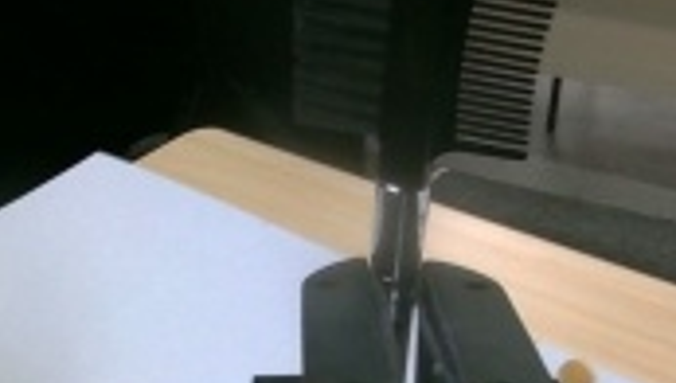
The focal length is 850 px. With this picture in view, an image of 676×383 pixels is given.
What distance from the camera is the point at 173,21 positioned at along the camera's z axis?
1574 mm

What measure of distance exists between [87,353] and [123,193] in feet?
0.56

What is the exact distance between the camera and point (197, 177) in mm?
659

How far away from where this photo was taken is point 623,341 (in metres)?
0.45

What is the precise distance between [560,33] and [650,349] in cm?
123.2

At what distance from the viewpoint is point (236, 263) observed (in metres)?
0.52

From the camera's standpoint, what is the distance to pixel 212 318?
47.8cm

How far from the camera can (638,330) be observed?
45.4 cm

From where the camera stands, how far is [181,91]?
162.3 centimetres

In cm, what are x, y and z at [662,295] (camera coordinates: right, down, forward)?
(18.3, 5.9, 48.0)

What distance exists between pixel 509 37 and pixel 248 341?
0.39 m

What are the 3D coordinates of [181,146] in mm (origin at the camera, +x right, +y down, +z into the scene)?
(-129, -36, 705)

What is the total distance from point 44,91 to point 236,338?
100.0cm

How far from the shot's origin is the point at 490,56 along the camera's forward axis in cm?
8.6

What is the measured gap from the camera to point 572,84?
2147 millimetres

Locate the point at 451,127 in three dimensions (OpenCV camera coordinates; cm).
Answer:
(1.1, -0.6, 8.7)

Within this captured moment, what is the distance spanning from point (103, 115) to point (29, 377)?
1058 millimetres
